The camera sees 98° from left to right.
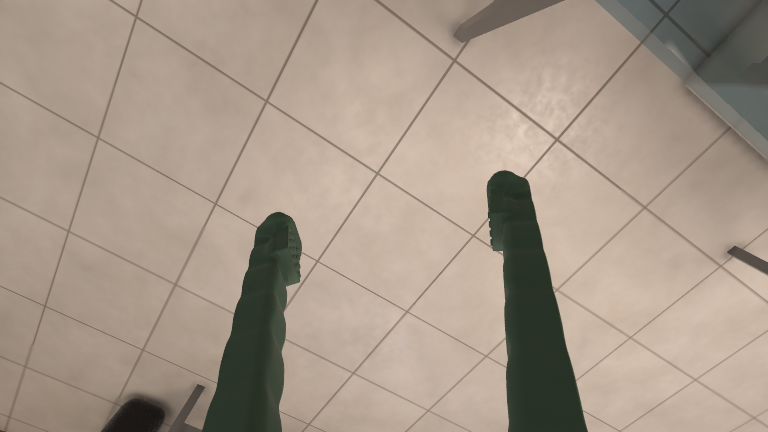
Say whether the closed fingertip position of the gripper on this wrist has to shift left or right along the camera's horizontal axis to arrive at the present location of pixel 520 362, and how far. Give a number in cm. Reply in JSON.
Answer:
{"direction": "right", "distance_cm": 2.4}

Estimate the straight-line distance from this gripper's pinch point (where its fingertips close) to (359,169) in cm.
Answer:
106.7

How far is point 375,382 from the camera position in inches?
64.73

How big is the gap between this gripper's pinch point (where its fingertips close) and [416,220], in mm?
1131

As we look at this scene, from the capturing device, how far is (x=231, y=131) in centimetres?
117.9

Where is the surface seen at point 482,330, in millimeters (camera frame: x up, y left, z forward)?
(-512, -440, 1501)

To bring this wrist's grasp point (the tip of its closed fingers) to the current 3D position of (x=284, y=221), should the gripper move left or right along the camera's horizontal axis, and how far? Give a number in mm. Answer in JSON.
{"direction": "left", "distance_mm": 51}

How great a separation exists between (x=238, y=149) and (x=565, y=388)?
1299 millimetres

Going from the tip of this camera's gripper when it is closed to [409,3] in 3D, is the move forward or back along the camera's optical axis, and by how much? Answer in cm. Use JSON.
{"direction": "forward", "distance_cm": 84.2}

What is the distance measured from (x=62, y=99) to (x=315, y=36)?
0.91m

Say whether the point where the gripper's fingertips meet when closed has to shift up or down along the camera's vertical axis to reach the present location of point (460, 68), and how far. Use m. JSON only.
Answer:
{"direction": "up", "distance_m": 0.474}

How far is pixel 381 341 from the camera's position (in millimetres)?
1541

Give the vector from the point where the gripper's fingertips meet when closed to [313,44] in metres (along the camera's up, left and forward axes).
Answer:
(0.543, 0.227, 0.892)

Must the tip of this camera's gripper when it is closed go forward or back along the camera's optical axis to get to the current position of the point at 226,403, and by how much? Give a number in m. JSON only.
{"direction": "back", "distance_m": 0.101}

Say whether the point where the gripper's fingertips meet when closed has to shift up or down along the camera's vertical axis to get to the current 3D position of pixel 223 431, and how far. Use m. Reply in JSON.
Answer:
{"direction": "down", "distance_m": 0.044}

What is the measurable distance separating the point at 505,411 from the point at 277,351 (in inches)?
77.89

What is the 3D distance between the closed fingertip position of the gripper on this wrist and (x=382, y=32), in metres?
1.04

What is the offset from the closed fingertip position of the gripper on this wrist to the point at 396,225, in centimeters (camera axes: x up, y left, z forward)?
(-3.8, -4.5, 113.4)

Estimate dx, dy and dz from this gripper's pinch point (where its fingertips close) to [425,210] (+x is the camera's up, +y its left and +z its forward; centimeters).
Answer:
(2.0, -15.5, 110.7)

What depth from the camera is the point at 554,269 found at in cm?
136.9
